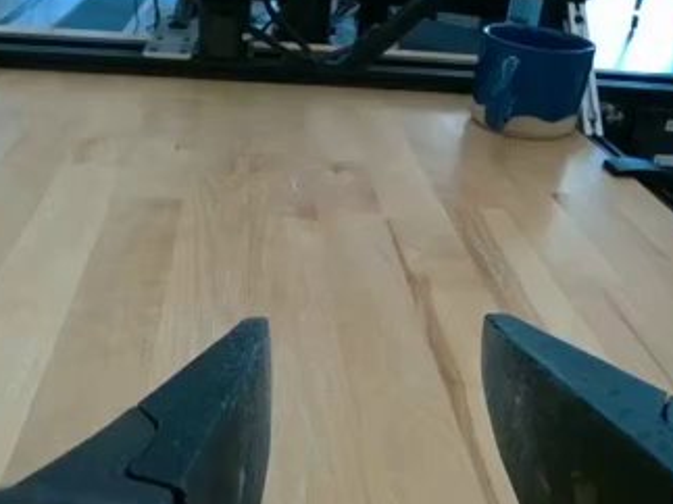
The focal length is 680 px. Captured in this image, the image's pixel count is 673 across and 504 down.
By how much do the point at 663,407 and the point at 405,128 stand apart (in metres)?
0.576

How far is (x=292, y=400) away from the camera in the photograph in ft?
0.988

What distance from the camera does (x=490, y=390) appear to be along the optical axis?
4.14 inches

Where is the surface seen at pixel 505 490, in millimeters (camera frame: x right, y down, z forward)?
(65, 93, 270)

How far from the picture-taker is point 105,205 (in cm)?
44.5

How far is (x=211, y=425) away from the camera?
7.0 centimetres

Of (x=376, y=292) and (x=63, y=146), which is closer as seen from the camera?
(x=376, y=292)

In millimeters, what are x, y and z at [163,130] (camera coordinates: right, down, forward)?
(-149, -105, 571)

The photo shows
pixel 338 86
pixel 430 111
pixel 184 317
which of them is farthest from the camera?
pixel 338 86

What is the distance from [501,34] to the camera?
65.7cm

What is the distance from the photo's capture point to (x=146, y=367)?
1.020 feet

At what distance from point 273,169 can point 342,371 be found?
0.775 feet

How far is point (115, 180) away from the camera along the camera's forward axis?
1.567ft

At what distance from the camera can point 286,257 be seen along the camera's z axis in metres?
0.409

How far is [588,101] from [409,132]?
0.605ft

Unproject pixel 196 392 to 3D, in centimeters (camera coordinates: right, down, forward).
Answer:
(-1.6, 1.6, 7.8)

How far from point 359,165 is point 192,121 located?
0.161 meters

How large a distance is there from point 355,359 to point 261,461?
0.786 ft

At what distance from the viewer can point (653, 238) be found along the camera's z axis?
0.479m

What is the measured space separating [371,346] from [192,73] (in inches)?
18.24

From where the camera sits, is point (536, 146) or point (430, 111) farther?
point (430, 111)

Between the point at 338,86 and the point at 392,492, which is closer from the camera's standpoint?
the point at 392,492

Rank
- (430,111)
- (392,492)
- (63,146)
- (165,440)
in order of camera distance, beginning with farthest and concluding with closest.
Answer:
(430,111) → (63,146) → (392,492) → (165,440)
